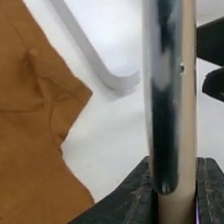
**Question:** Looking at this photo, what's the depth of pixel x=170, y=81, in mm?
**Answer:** 113 millimeters

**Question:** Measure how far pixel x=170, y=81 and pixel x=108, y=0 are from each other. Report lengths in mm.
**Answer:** 405 millimeters

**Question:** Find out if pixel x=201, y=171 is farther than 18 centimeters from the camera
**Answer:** no

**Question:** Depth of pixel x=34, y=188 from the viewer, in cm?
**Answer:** 36.7 centimeters

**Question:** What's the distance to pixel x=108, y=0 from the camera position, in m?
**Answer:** 0.500 meters

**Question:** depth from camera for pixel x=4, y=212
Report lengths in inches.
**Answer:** 13.8 inches

